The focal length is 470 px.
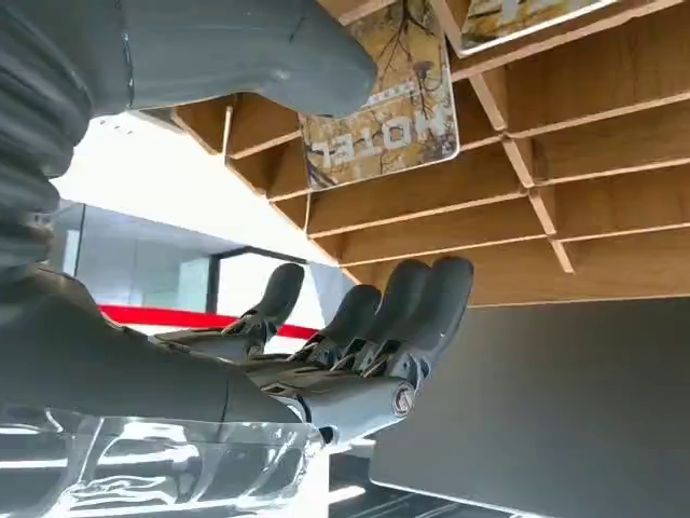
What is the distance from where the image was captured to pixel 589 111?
0.401ft

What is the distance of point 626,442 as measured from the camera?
0.698ft

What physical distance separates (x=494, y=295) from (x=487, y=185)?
6.6cm

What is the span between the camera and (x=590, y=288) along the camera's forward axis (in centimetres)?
18.4

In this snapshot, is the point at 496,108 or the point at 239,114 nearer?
the point at 496,108

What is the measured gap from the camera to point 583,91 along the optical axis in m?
0.12

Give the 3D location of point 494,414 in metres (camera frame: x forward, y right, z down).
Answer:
(0.253, 0.083, 0.087)

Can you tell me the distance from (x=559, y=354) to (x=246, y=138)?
19.4 centimetres

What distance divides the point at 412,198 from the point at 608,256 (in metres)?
0.09

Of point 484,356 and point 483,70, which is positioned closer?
point 483,70

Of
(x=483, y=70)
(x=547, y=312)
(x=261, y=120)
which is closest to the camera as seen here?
(x=483, y=70)

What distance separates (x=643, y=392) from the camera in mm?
217

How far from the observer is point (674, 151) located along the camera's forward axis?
5.03 inches

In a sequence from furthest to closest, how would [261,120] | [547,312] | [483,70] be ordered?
[547,312]
[261,120]
[483,70]

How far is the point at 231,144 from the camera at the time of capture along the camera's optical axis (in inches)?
7.09

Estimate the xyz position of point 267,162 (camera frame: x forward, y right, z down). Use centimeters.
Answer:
(19.7, -3.2, -4.0)

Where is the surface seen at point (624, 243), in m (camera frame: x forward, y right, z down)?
(0.182, 0.114, -0.006)

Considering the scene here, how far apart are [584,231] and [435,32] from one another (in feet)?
0.29

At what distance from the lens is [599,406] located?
22.5cm

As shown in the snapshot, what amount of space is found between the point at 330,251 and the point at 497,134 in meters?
0.11

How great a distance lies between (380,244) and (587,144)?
101 mm

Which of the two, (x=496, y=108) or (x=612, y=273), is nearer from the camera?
(x=496, y=108)

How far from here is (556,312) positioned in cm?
25.5
